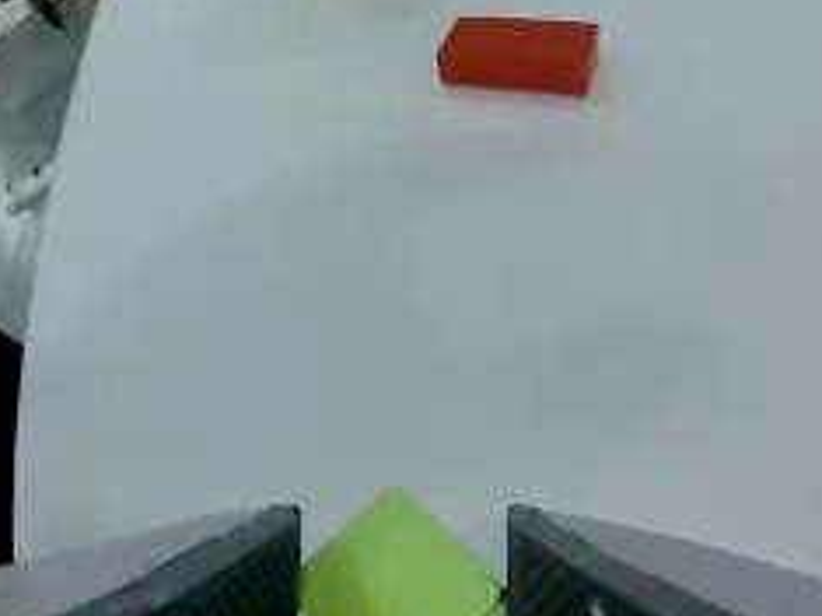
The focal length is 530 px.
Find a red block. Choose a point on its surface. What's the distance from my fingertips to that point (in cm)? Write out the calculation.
Where the fingertips would meet: pixel (370, 508), depth ≈ 10.7 cm
Red block: pixel (487, 54), depth ≈ 19.8 cm
Ahead = object depth - fingertip depth = 19.8 - 10.7 = 9.1 cm
Right of the fingertips ≈ 4.0 cm
Down from the fingertips ≈ -13.4 cm
Straight-line distance = √(ahead² + right² + down²) = √(9.1² + 4.0² + (-13.4)²) = 16.7 cm
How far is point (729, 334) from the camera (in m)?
0.129
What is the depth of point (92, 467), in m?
0.150
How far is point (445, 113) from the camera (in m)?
0.204
